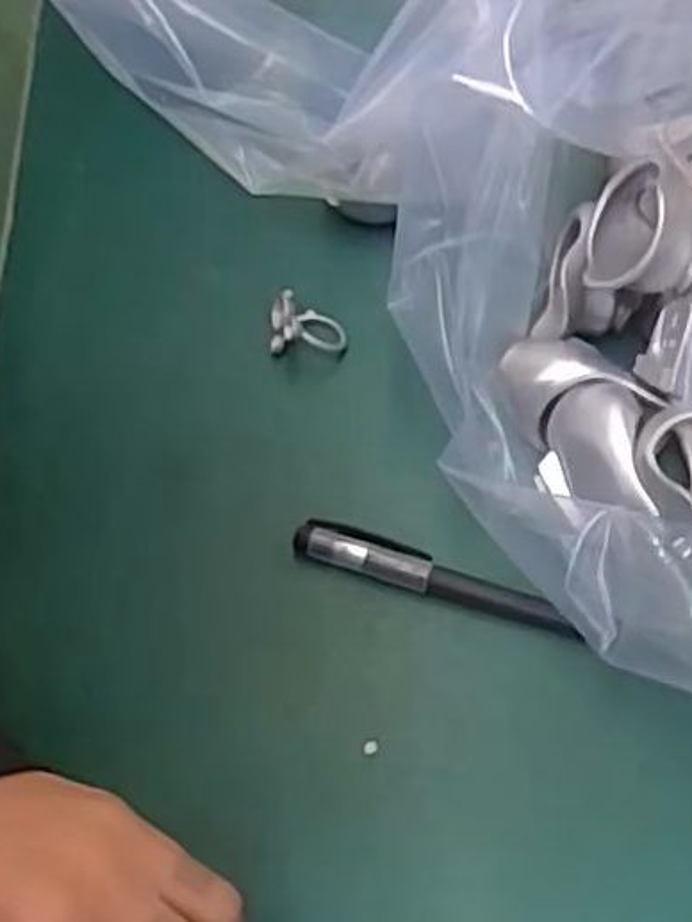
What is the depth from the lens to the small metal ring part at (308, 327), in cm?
34.2
